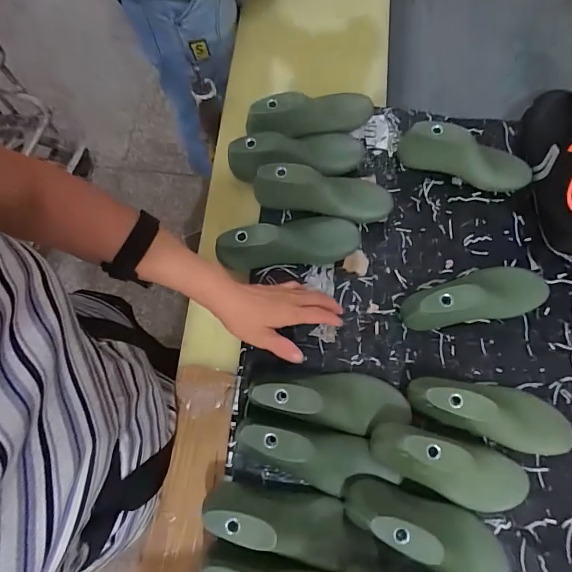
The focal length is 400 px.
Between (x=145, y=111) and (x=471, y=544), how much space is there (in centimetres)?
167.6

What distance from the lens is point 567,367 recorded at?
0.535 meters

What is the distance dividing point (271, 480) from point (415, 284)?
32.0 centimetres

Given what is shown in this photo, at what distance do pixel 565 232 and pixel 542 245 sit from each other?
33 millimetres

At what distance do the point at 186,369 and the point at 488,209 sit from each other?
0.500 meters

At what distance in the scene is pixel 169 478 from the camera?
1.663ft

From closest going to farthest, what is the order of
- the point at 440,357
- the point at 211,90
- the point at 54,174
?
the point at 54,174 → the point at 440,357 → the point at 211,90

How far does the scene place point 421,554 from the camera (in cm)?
38.6

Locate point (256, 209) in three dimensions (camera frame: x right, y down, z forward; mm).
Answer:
(-49, -127, 668)

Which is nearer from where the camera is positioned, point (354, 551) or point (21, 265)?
point (21, 265)

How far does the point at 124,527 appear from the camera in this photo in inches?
15.68

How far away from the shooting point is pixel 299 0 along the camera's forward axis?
3.105ft

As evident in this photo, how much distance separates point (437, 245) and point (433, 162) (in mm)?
127

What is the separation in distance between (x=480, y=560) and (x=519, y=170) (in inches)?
20.52

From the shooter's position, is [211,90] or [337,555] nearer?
[337,555]

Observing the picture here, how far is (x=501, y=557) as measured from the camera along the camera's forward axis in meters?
0.445

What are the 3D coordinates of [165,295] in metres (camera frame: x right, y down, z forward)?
(-0.401, 0.030, 1.345)

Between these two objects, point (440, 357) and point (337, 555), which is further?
point (440, 357)

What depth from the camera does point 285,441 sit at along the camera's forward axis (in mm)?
428

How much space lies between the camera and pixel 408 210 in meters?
0.603

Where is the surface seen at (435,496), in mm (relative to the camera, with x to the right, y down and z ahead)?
(172, 241, 463)

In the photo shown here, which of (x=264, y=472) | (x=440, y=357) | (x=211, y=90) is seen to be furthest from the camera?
(x=211, y=90)

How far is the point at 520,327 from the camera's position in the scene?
0.546 m
